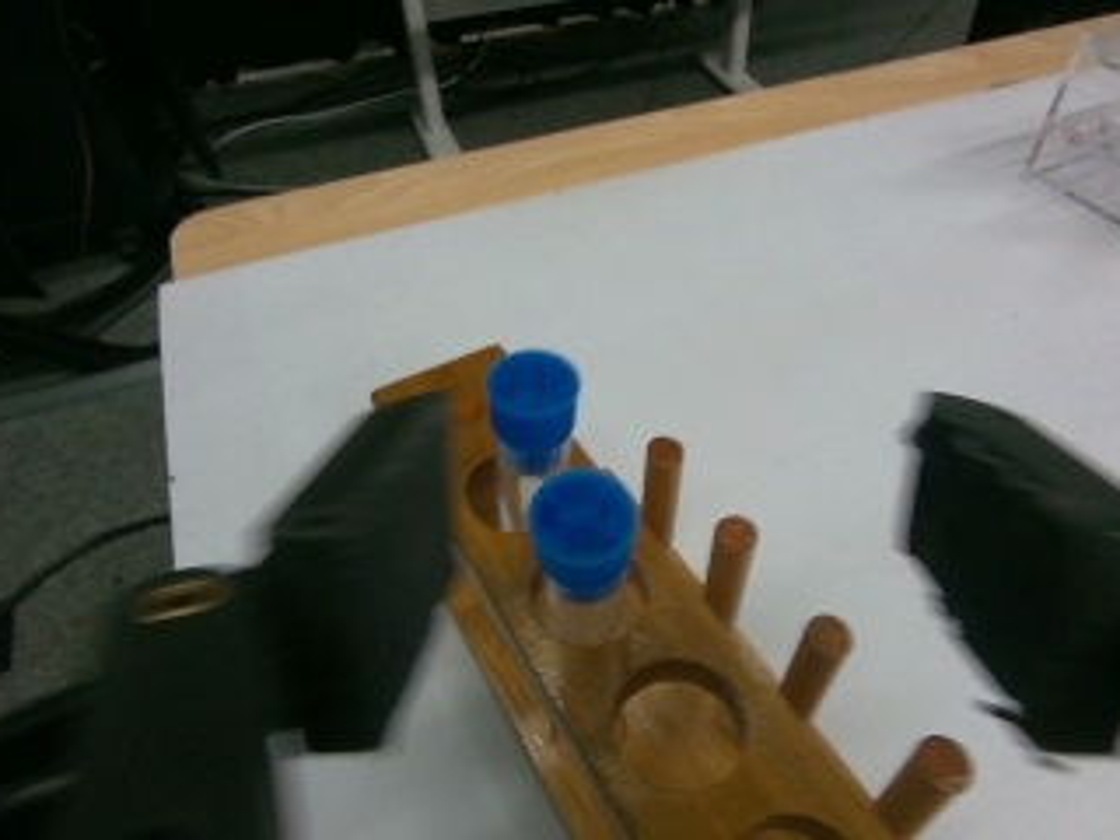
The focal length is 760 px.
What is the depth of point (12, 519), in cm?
103.5
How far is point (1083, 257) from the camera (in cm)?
36.5
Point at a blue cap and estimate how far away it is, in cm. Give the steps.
Pixel: (582, 512)
Opposite edges: (582, 470), (582, 600)
Size in pixels = 600 - 470 = 130 px
Real size ≈ 2.0 cm
Distance = focal length * real size / size in pixels = 760 * 2.0 / 130 = 11.7 cm
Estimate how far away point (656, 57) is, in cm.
200.2
